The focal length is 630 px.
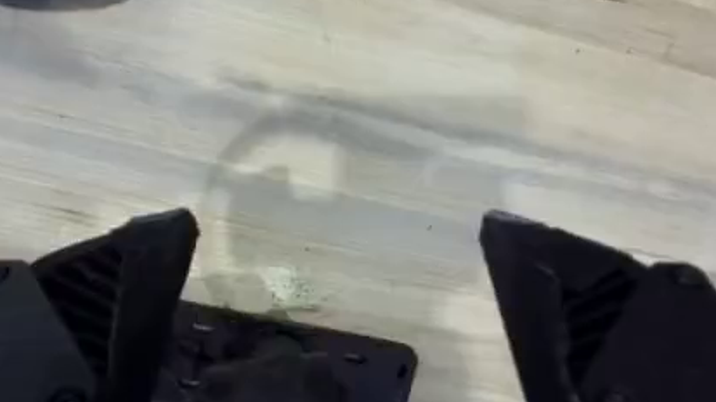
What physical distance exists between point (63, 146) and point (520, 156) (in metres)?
0.32

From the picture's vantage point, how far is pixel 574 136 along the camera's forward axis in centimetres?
46.4

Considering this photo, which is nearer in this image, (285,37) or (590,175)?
(285,37)

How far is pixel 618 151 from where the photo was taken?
471 millimetres

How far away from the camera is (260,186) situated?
435 mm

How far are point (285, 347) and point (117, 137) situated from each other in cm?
18.2

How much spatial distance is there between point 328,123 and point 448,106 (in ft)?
0.28

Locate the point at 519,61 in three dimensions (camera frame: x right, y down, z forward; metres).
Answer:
(0.113, -0.099, 0.449)

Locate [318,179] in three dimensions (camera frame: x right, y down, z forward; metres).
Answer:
(-0.028, -0.015, 0.440)

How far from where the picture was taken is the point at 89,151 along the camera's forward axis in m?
0.41

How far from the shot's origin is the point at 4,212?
1.352 feet

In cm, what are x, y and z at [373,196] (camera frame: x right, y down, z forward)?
(1.1, -0.3, 44.8)

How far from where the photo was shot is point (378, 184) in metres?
0.45

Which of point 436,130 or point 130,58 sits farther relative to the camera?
point 436,130

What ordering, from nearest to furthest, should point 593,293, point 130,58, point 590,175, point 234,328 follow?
1. point 593,293
2. point 130,58
3. point 234,328
4. point 590,175

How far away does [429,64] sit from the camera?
0.44 m

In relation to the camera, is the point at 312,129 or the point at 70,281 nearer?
the point at 70,281

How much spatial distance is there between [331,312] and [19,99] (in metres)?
0.25

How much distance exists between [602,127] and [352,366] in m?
0.25

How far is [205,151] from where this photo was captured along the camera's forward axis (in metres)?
0.43

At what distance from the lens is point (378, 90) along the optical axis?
437mm

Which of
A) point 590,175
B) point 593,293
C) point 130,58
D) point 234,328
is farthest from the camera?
point 590,175

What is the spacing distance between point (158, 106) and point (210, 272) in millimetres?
119
